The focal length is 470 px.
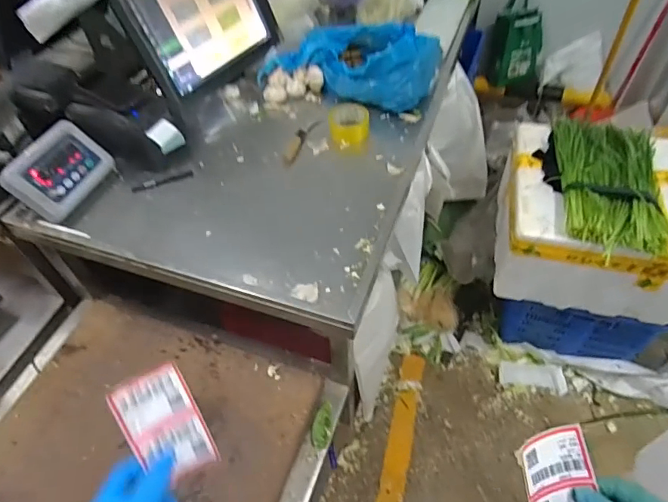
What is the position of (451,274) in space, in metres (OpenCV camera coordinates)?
(0.410, 0.083, 1.631)

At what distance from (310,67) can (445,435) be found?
116.6 cm

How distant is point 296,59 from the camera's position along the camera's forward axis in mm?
1285

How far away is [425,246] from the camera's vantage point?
1686 mm

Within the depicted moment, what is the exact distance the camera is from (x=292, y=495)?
36.78 inches

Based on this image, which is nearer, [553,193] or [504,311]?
[553,193]

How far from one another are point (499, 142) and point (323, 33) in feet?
2.808

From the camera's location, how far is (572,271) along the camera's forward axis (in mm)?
1234

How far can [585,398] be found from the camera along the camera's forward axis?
60.33 inches

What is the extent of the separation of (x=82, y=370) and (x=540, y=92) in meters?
2.223

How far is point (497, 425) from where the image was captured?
1.474 meters

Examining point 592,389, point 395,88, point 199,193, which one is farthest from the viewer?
point 592,389

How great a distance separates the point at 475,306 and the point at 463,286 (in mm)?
83

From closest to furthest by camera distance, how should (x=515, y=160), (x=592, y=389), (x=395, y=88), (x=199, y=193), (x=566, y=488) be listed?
(x=566, y=488) → (x=199, y=193) → (x=395, y=88) → (x=515, y=160) → (x=592, y=389)

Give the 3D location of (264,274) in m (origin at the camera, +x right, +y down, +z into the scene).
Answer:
(-0.135, 0.044, 0.900)

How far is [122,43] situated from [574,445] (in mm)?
1428

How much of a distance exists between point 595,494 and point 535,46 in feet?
7.177

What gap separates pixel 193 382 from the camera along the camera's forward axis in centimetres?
98.1

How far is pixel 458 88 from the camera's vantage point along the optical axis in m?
1.562

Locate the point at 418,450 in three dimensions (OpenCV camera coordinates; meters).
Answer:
(0.258, 0.612, 1.431)

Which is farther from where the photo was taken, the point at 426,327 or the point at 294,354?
the point at 426,327

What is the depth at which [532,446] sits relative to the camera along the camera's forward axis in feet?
1.438

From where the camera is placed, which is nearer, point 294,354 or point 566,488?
point 566,488
